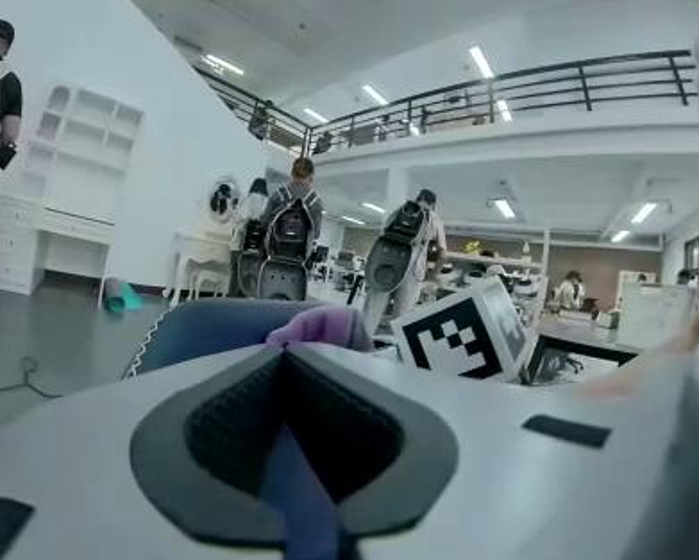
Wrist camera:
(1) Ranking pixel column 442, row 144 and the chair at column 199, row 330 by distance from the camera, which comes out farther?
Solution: pixel column 442, row 144
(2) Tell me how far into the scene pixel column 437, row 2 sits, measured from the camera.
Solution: approx. 10.1 feet
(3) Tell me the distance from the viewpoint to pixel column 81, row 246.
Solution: approx. 5.6 feet
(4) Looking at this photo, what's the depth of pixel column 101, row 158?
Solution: approx. 5.0 feet
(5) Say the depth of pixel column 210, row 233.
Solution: approx. 8.3 feet
